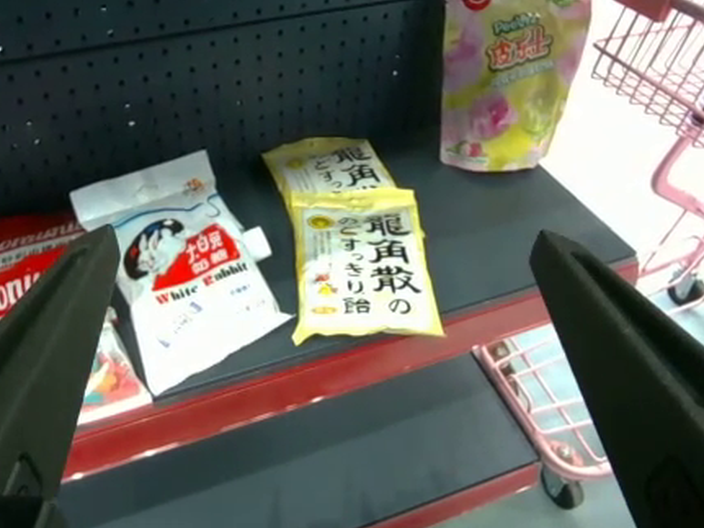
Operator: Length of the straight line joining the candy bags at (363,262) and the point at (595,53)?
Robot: In the real scene, the candy bags at (363,262) and the point at (595,53) are separated by 395 mm, point to point.
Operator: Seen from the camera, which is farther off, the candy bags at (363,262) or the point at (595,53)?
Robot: Of the candy bags at (363,262) and the point at (595,53), the more remote from the camera is the point at (595,53).
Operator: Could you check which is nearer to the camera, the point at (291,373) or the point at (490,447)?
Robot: Comparing how far the point at (291,373) and the point at (490,447) are from the camera, the nearer is the point at (291,373).
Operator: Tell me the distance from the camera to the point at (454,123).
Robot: Looking through the camera, the point at (454,123) is about 635 mm away.
